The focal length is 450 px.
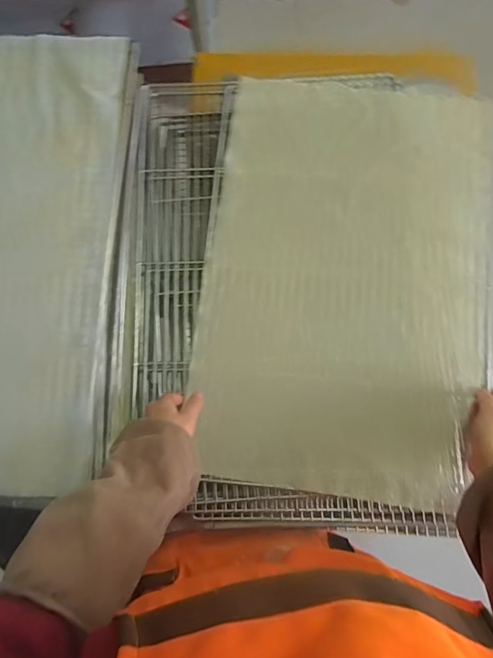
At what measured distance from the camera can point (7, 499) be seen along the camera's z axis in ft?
1.57

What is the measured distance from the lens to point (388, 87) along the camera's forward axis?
72.2 cm

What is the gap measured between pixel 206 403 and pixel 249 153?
37.1 cm

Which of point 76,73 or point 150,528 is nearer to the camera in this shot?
point 150,528

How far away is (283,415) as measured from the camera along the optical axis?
60.1 cm

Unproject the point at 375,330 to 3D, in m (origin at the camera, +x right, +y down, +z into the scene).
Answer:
(0.175, 0.004, 0.618)

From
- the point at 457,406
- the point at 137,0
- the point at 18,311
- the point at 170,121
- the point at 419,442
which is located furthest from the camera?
the point at 137,0

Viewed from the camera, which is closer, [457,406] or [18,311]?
[18,311]

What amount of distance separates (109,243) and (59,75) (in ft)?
0.79

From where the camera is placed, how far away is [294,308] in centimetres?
62.7

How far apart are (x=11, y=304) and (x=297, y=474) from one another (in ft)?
1.35

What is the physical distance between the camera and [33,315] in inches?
20.73

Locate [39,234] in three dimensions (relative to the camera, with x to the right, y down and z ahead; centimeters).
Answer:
(-25.7, -11.6, 55.7)

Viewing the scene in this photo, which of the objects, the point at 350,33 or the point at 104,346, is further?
the point at 350,33

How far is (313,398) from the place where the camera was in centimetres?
60.3

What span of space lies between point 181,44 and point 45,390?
1.49 metres

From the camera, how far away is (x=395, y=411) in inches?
23.28

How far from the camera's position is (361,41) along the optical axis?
1836 mm

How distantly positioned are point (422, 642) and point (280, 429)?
0.38 meters

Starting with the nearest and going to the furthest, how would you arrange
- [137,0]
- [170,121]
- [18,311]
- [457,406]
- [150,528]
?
[150,528] < [18,311] < [457,406] < [170,121] < [137,0]

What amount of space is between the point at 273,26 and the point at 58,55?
4.891 feet

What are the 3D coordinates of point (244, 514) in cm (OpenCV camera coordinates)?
(-0.3, 26.0, 61.8)

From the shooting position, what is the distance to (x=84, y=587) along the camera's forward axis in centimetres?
34.6
